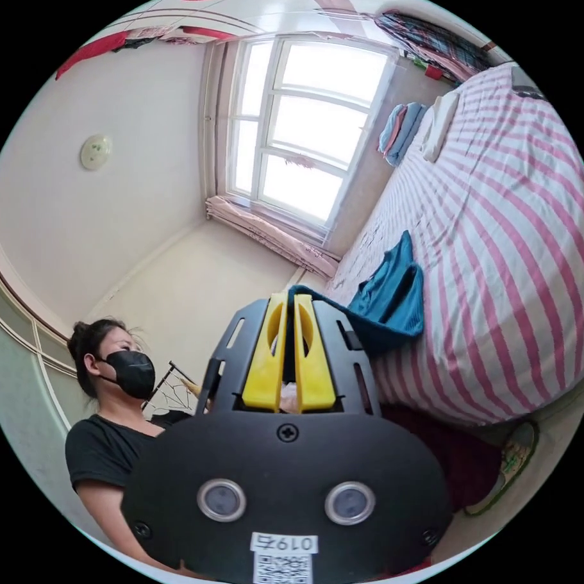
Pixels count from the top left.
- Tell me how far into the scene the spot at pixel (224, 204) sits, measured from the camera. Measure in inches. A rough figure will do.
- Close to 122 inches.
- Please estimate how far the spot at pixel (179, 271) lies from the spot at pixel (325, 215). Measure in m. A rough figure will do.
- Straight line: 2.72 metres.
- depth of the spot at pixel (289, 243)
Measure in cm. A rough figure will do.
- It's about 298 centimetres away.
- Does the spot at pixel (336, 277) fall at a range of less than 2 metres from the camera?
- no
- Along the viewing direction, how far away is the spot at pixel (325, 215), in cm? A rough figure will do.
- About 290 centimetres.
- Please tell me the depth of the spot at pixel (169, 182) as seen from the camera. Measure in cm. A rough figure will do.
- That's 230 centimetres.
